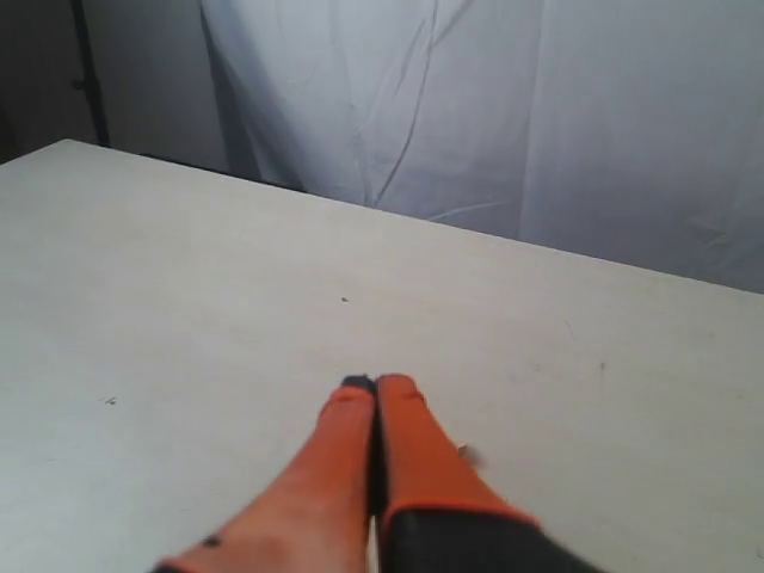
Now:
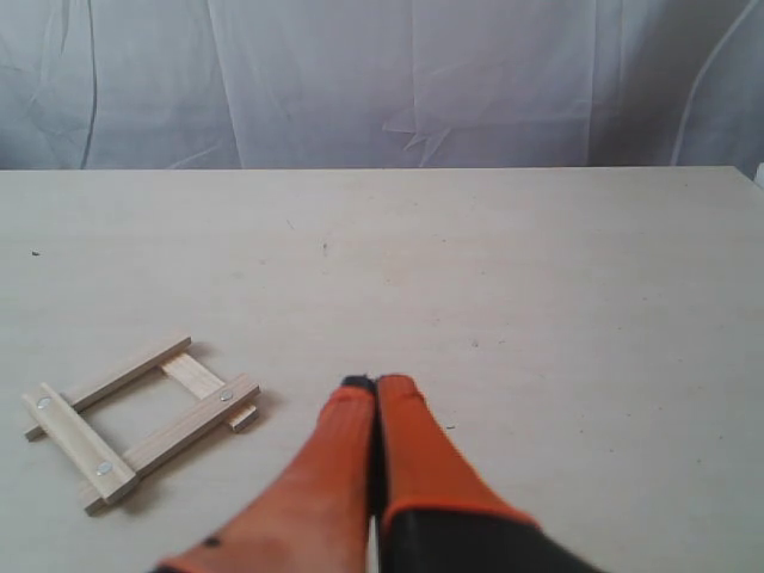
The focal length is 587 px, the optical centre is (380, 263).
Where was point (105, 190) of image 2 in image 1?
[404, 239]
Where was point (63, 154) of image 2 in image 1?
[369, 179]
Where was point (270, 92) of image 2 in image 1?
[571, 164]
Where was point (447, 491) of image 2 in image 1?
on the gripper
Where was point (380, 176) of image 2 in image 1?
[675, 286]
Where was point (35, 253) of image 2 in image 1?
[344, 299]
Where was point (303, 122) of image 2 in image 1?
[598, 197]
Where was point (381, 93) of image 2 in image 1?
[695, 187]
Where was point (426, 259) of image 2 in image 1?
[717, 419]
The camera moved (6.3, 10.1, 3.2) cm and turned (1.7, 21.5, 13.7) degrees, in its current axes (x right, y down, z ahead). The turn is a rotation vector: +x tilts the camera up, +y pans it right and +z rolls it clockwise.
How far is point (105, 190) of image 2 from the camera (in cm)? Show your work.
Same point in image 1: (404, 239)
Lens distortion: small
Corrected for the turn = (404, 239) rotated by (-1.7, -21.5, -13.7) degrees = (174, 278)
Disparity in y = 278 - 190 = 88 px
Pixels from centre = 278 - 263 = 15 px
Depth = (focal length · move down - pixels from centre · move ahead) / disparity = (587 · 10.1 - 15 · 3.2) / 88 = (5928.7 - 48) / 88 = 5880.7 / 88 = 66.8 cm
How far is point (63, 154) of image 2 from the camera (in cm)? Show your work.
Same point in image 1: (369, 179)
Lens distortion: small
Corrected for the turn = (369, 179) rotated by (-1.7, -21.5, -13.7) degrees = (119, 224)
Disparity in y = 224 - 154 = 70 px
Pixels from centre = 224 - 263 = -39 px
Depth = (focal length · move down - pixels from centre · move ahead) / disparity = (587 · 10.1 - (-39) · 3.2) / 70 = (5928.7 - (-124.8)) / 70 = 6053.5 / 70 = 86.5 cm
